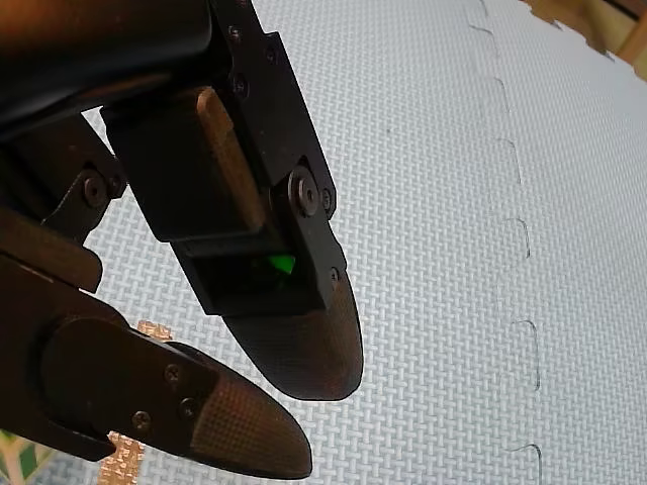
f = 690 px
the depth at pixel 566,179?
34.0 centimeters
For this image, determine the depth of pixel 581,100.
40.7 centimeters
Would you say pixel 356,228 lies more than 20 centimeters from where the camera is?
yes
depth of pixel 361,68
33.6 centimeters
